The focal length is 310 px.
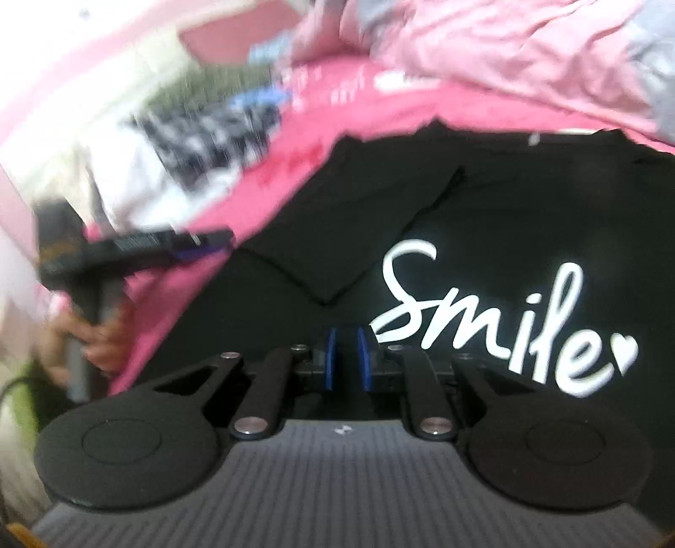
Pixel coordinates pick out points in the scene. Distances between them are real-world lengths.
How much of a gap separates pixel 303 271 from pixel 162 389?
17.4 centimetres

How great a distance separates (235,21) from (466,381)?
1.443 meters

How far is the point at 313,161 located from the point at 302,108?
0.790 feet

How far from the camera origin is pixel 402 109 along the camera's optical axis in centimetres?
39.2

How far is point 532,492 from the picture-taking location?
0.111 feet

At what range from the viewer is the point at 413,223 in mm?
240

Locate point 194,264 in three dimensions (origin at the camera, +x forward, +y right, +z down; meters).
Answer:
(0.307, -0.157, 0.007)

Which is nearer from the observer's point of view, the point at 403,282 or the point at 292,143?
the point at 403,282

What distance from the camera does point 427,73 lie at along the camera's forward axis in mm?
459

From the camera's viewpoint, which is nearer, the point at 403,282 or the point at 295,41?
the point at 403,282

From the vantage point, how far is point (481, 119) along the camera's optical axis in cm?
31.0

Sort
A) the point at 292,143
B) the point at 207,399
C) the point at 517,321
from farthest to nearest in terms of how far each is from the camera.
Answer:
the point at 292,143, the point at 517,321, the point at 207,399

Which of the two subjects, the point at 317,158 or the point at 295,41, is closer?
the point at 317,158

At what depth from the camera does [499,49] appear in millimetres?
325

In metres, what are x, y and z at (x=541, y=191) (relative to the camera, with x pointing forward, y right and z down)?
(0.211, 0.157, -0.053)

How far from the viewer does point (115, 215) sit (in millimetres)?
366

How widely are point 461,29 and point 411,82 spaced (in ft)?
0.443

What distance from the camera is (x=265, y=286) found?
244 mm

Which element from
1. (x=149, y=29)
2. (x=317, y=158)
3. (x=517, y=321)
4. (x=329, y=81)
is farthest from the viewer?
(x=149, y=29)

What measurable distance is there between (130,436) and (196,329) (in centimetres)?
20.7

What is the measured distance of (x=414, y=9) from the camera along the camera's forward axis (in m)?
0.476

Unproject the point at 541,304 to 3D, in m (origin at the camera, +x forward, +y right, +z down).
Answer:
(0.155, 0.114, 0.027)

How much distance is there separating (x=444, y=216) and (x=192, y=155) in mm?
351
